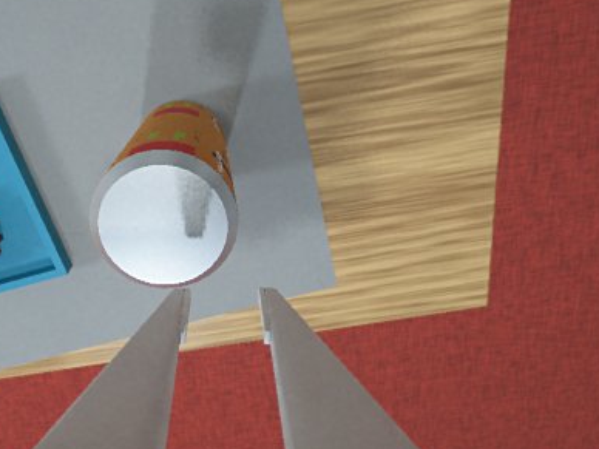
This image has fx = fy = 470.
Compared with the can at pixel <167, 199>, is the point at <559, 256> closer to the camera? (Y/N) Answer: N
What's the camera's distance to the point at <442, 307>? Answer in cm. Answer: Estimated at 36.0 cm.
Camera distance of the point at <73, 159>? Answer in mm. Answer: About 269 mm.
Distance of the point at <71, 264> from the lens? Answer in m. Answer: 0.292 m.
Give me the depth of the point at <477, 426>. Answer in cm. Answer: 155.1 cm from the camera.
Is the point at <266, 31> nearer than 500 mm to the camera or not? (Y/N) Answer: Y
